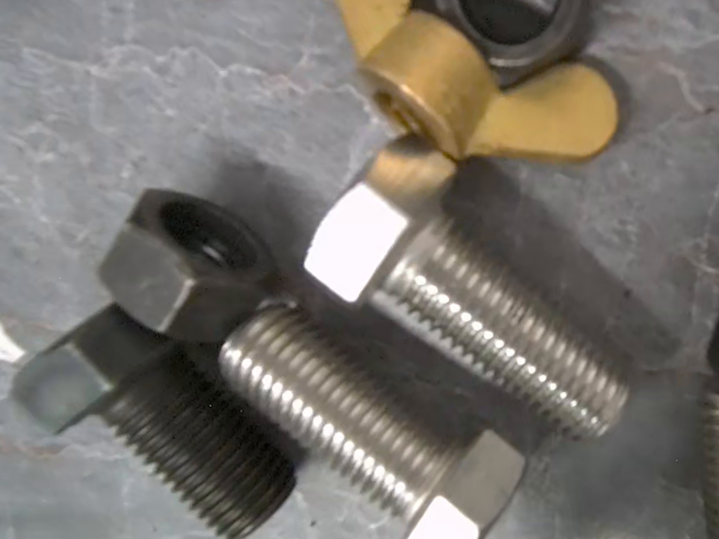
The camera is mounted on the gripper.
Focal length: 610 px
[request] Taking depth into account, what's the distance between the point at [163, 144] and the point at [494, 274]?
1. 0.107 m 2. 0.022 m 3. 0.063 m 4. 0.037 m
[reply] 3. 0.063 m
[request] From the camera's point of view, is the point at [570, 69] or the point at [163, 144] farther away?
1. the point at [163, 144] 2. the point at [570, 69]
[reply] 1. the point at [163, 144]
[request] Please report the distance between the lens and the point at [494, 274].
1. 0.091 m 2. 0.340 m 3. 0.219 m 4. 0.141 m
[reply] 1. 0.091 m
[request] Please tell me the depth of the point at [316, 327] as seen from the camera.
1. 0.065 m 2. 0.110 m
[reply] 2. 0.110 m
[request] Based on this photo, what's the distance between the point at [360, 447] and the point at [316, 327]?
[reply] 0.021 m.
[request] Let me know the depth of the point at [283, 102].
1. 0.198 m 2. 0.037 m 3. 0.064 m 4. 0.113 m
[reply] 4. 0.113 m
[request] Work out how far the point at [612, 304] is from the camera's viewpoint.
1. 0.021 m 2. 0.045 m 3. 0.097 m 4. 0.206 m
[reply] 3. 0.097 m
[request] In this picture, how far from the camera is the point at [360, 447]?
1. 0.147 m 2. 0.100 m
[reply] 2. 0.100 m
